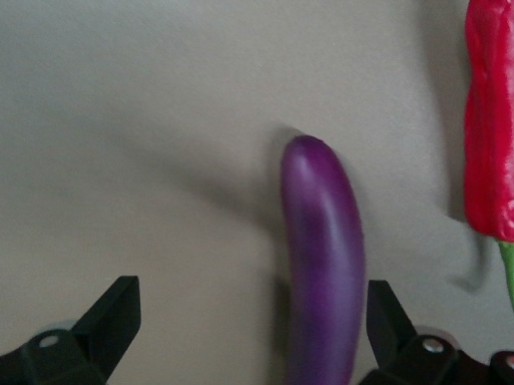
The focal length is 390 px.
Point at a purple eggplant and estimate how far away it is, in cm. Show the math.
Location: (325, 240)
Endpoints: (289, 263), (364, 262)
Size in the image = sqrt((364 - 289)^2 + (263 - 262)^2) = 75 px
True size ≈ 3.8 cm
Depth = focal length * true size / size in the image = 390 * 3.8 / 75 = 19.8 cm
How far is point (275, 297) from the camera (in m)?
0.231
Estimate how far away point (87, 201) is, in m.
0.224
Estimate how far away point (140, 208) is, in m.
0.224
